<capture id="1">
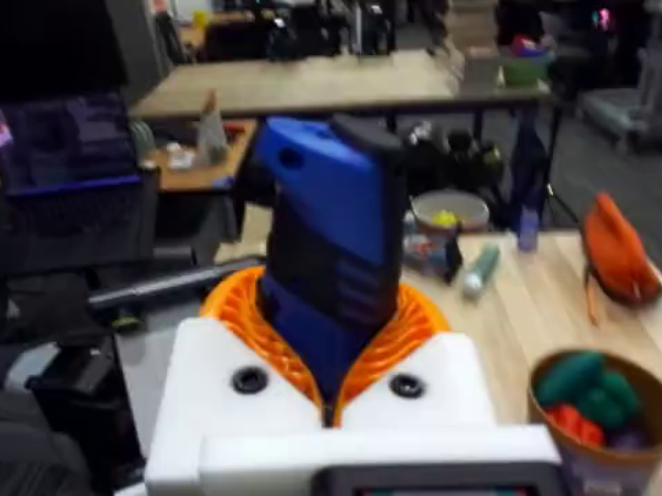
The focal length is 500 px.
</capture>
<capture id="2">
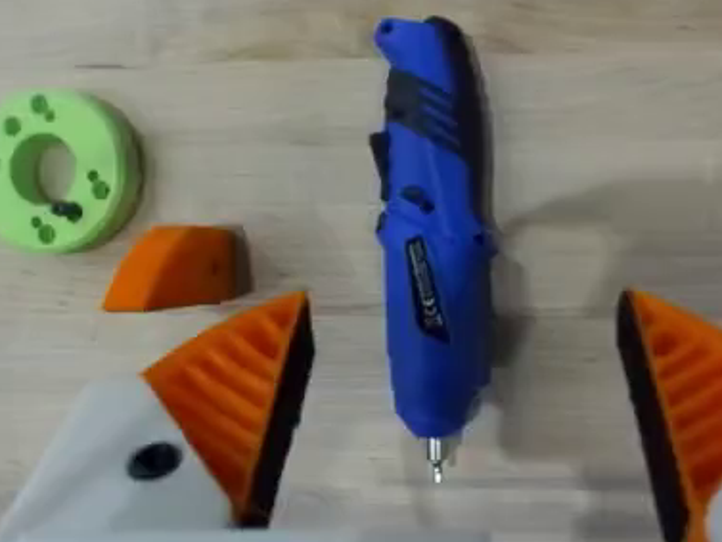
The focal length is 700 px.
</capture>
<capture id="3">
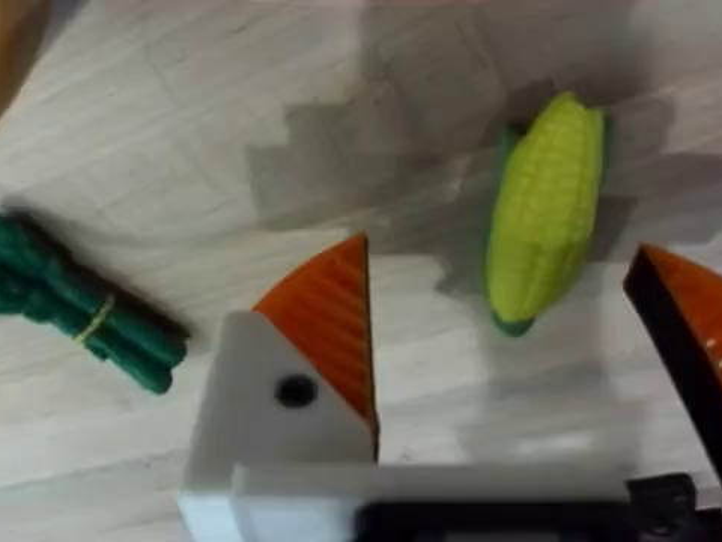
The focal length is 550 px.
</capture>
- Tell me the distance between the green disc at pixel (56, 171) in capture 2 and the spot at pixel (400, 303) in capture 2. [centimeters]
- 21.7 cm.
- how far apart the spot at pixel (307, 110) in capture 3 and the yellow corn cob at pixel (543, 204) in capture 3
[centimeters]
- 8.0 cm.
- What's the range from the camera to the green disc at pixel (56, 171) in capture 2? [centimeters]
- 41.5 cm.
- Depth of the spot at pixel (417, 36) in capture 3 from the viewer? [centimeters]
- 16.4 cm.
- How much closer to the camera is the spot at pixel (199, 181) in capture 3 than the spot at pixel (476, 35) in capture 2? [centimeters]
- 16.8 cm.
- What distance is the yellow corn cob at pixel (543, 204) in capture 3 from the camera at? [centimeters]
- 16.6 cm.
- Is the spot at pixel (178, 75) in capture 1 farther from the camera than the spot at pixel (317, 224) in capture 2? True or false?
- True.
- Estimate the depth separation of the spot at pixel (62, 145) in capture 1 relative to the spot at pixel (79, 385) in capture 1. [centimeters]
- 66.8 cm.
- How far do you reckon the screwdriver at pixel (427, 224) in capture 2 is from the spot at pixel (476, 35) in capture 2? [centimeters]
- 11.1 cm.
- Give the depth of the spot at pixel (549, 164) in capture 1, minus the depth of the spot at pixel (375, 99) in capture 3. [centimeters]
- 227.6 cm.
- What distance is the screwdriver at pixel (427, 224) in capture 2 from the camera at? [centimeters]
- 32.6 cm.
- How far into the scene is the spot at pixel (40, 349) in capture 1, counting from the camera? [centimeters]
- 45.0 cm.
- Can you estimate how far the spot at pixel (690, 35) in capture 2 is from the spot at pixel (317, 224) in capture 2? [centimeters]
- 21.5 cm.
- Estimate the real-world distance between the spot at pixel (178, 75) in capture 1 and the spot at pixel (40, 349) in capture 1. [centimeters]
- 265.6 cm.
